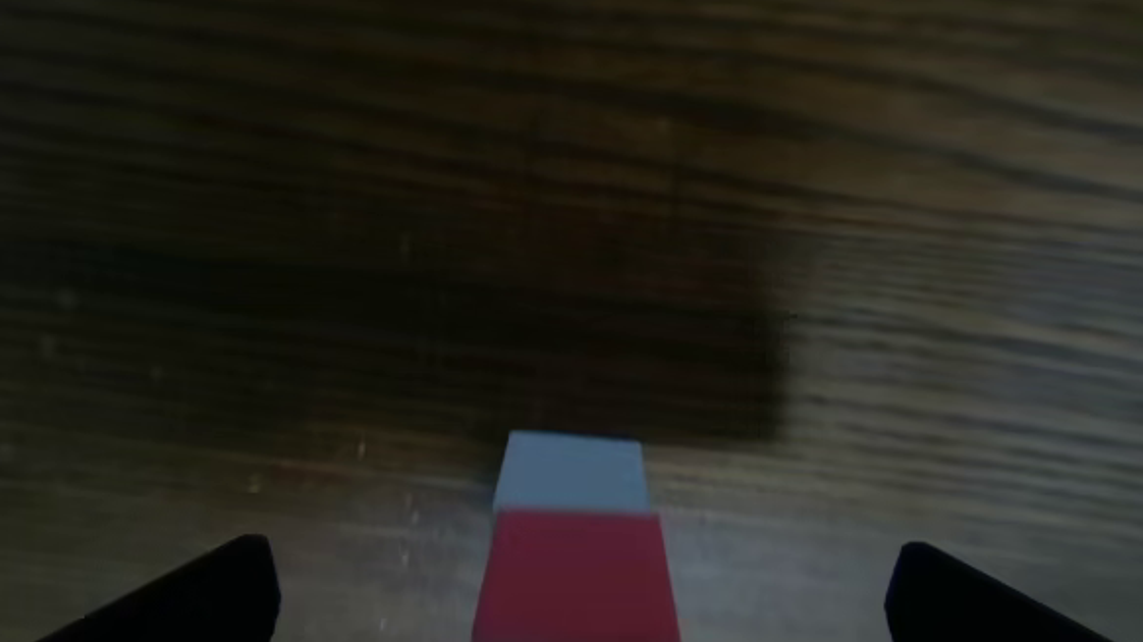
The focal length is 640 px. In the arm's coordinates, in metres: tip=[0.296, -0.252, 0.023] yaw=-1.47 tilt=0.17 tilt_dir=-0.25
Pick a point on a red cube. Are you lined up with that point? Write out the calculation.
Red cube: at (576, 599)
Going straight down, the gripper lands at: (575, 580)
Offset right in the image ≈ 0.000 m
Offset up in the image ≈ 0.007 m (measured parallel to the ground, though from here the point appears below the landing spot)
Image right, in the arm's axes = (cos(yaw), sin(yaw)) = (cos(-1.47), sin(-1.47)) = (0.101, -0.995)
Image up, in the arm's axes = (-sin(yaw), cos(yaw)) = (0.995, 0.101)
Move = offset right × image right + offset up × image up = 0.000 × (0.101, -0.995) + 0.007 × (0.995, 0.101) = (0.007, 0.001) m
New position = tip + move = (0.296, -0.252) + (0.007, 0.001) = (0.303, -0.251) m
Distance to move = √(0.007² + 0.001²) = 0.007 m
Lined up (within 0.02 m)? 0.007 < 0.02, so yes
